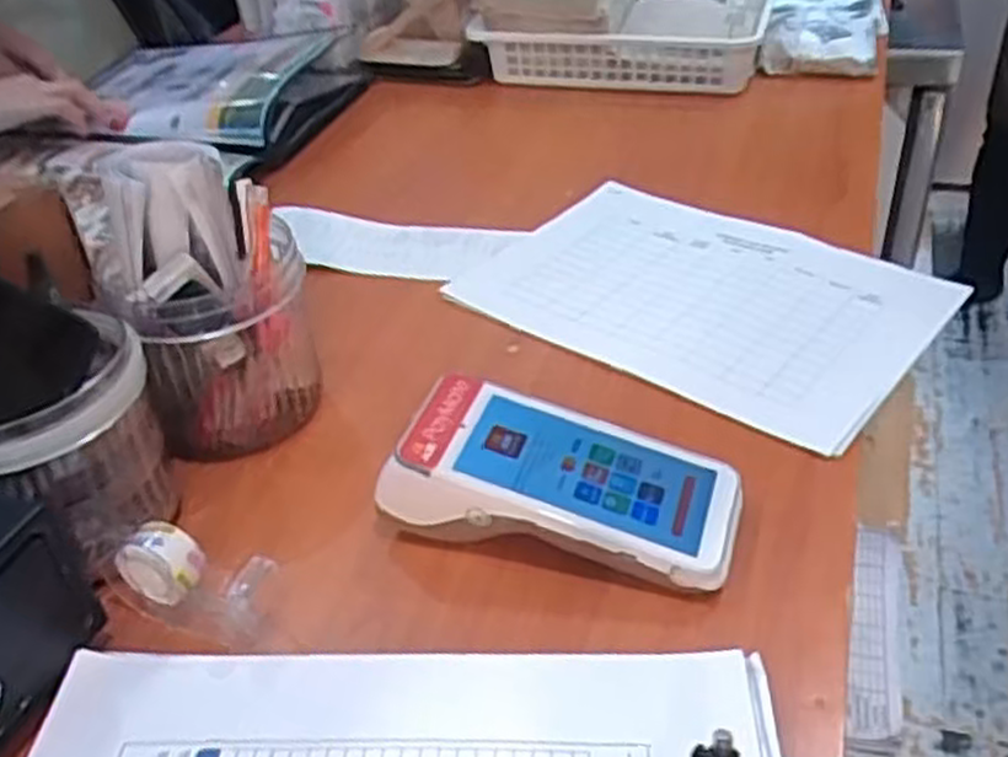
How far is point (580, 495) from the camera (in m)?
0.458
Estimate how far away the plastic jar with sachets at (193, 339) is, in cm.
54.9
